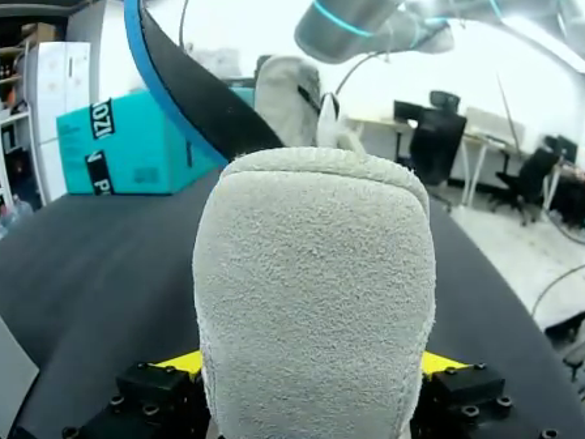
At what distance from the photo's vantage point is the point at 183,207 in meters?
0.342

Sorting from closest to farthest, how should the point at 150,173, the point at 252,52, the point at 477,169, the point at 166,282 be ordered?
the point at 166,282, the point at 150,173, the point at 477,169, the point at 252,52

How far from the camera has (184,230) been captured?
283mm

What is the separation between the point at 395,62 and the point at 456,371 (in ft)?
10.932

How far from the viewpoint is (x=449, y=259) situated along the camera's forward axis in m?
0.244

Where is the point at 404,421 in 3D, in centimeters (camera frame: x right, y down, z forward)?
(2.9, 5.3, 5.4)

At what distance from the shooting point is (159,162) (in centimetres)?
36.3

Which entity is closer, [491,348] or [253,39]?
[491,348]

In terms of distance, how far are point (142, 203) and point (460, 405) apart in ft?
1.354

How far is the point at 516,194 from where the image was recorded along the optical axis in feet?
7.938

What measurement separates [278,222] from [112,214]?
362 millimetres

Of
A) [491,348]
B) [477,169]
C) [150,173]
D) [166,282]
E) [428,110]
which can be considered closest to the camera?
[491,348]

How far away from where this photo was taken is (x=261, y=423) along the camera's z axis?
5.4 cm

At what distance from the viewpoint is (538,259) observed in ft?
5.444

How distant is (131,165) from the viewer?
0.371 meters

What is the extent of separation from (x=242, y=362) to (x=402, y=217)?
5.0cm

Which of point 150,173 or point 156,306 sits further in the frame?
point 150,173

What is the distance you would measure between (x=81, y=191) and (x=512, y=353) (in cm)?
63.7

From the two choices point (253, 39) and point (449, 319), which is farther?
point (253, 39)

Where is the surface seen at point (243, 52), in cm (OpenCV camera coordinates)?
(-58.8, -191.6, 272.1)

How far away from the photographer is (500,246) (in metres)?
1.837

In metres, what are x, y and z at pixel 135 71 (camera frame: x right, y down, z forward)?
(-2.108, -2.008, 2.849)

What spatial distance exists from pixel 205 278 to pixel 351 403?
46 millimetres
